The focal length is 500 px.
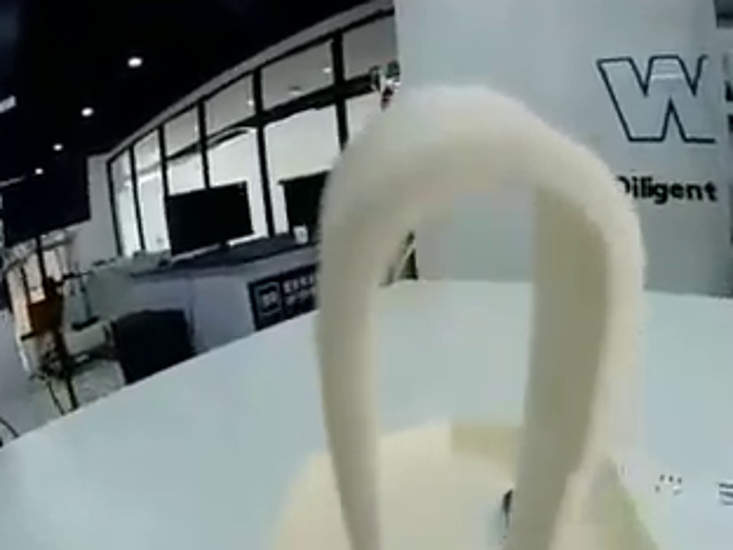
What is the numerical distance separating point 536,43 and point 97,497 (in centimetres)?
318.1

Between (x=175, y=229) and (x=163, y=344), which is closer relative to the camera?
(x=163, y=344)

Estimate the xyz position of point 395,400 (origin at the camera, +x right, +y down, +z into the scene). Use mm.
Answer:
(28, 124, 479)

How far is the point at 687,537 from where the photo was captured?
212 mm

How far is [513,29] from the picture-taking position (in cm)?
279.4

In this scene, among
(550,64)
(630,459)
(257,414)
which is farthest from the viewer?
(550,64)

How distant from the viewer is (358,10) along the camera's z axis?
3.993 m

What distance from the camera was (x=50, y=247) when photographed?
4165mm

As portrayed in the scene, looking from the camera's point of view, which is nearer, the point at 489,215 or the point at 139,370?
the point at 139,370

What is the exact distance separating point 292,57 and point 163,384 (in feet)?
14.539

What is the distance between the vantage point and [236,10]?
3.915 meters

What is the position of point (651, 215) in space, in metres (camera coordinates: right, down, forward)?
(1.697, -0.430, 2.639)

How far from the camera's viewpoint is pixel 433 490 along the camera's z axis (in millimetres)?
302

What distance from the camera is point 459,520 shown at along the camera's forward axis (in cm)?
26.7

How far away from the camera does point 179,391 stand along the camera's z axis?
1.969ft

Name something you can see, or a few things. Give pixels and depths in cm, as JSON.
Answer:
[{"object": "tray", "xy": [440, 508], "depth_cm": 28.1}]

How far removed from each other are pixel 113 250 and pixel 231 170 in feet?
6.837

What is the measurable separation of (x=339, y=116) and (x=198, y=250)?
1.995 meters
